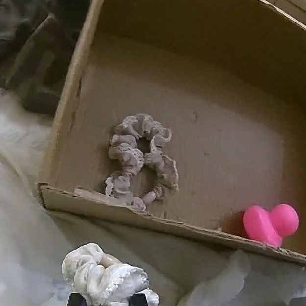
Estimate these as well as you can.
the grey scrunchie located at (141, 159) z-depth (mm):
231
the pink duck located at (269, 223) z-depth (mm):
235
the white scrunchie located at (105, 281) z-depth (mm):
107
point (219, 187) z-depth (mm):
261
